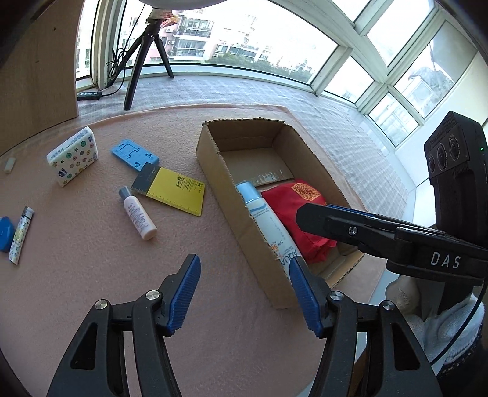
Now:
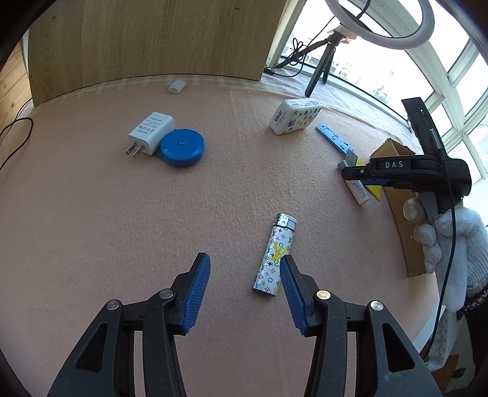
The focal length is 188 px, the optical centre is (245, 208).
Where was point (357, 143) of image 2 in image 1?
[178, 142]
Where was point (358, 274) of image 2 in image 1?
hidden
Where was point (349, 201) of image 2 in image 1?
[131, 239]
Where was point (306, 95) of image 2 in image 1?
[126, 108]
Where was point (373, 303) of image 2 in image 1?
on the gripper
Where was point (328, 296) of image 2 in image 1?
on the gripper
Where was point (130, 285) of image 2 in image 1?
out of view
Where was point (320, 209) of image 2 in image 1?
[89, 263]
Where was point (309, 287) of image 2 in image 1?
on the gripper
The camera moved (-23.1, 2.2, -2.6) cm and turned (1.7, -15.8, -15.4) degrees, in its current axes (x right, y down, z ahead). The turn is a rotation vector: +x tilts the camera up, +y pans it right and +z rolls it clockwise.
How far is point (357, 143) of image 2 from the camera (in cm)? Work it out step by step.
Match in image 1: (178, 142)
Lens distortion: too large to triangulate
Depth ≈ 32.5 cm
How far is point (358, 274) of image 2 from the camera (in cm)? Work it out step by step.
Match in image 1: hidden, so can't triangulate
Depth ≈ 19.4 cm
